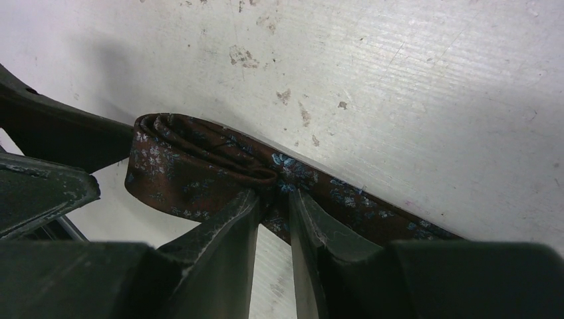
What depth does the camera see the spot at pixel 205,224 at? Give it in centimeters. 9.3
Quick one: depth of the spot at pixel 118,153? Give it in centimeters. 19.3
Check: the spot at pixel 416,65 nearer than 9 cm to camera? Nope.
